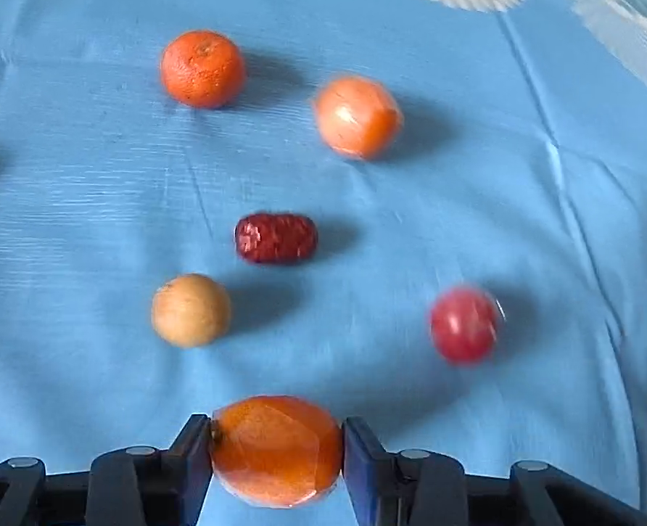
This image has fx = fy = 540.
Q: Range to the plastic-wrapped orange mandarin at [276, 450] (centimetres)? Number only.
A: 12.5
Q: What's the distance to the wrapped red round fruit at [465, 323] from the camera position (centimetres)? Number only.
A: 21.6
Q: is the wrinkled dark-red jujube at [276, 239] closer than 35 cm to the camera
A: yes
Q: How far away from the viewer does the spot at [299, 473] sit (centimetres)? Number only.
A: 12.5
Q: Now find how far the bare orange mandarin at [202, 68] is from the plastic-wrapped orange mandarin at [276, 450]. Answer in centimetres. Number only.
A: 16.5
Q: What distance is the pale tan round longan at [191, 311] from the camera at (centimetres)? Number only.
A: 18.0
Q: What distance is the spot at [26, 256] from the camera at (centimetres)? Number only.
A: 18.0
